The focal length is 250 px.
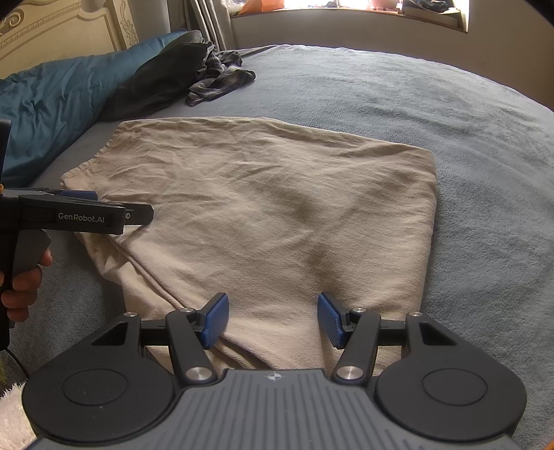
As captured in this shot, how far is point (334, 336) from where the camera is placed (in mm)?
98

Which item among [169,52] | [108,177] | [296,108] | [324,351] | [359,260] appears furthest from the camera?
[169,52]

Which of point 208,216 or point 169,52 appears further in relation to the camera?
point 169,52

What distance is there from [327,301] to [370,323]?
0.116 feet

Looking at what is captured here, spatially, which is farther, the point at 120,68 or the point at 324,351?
the point at 120,68

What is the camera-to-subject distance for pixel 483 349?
120 millimetres

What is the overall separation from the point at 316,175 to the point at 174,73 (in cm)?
47.4

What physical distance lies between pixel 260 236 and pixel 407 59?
2.419 ft

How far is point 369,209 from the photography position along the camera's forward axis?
191 millimetres

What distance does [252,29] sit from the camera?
1.222 metres

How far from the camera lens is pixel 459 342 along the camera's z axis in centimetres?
6.1

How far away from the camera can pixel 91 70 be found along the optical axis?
49.5 centimetres

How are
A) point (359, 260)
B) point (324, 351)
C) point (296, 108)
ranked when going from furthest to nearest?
point (296, 108), point (359, 260), point (324, 351)

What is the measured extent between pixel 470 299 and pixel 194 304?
0.191 meters

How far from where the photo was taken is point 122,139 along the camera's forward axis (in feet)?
1.071

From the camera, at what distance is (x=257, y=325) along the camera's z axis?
0.145 metres

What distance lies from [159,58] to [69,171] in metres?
0.406

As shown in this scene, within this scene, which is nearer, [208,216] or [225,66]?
[208,216]

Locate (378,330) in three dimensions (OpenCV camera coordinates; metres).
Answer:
(0.037, 0.033, 0.082)

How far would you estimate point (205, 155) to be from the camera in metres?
0.265

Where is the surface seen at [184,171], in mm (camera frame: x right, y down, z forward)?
(-93, -68, 251)

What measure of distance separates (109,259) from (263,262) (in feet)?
0.468

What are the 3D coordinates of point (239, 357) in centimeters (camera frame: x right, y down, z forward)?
(-1.9, 6.6, 13.2)
